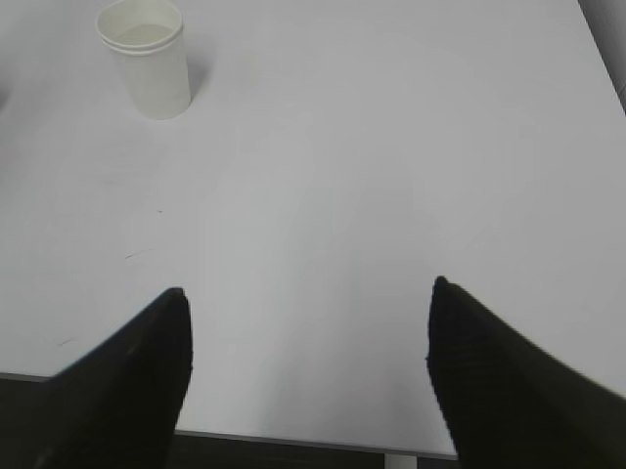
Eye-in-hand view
Assess if pixel (111,349) is at a larger distance from the camera than pixel (564,355).
A: Yes
B: No

B

Give the depth of pixel (186,270) relative to the camera.
A: 8.1 cm
B: 36.9 cm
C: 17.3 cm
D: 3.8 cm

B

How far away from the viewer does pixel (234,257) sit?
A: 11.4 cm
B: 37.6 cm
C: 20.7 cm

B

What's the z-distance of pixel (511,243) from the camera?
A: 39.1 cm
B: 5.7 cm
C: 20.5 cm
D: 10.8 cm

A

From this vantage point, how far off is pixel (381,198)?
A: 69.7 cm
B: 24.5 cm
C: 41.4 cm

C

Report the depth value at pixel (57,191).
A: 20.8 cm
B: 10.6 cm
C: 5.4 cm
D: 40.8 cm

D

